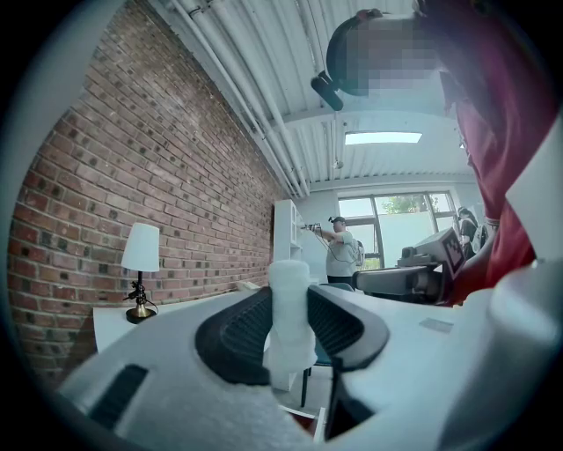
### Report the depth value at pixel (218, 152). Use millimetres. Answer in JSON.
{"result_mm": 1001}

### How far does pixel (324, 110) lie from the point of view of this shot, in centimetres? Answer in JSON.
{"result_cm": 137.3}

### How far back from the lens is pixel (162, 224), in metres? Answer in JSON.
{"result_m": 0.575}

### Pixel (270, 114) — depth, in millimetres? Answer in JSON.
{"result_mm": 1520}

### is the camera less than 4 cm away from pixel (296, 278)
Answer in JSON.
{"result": false}

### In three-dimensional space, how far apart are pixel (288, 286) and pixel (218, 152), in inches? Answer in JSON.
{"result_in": 49.5}

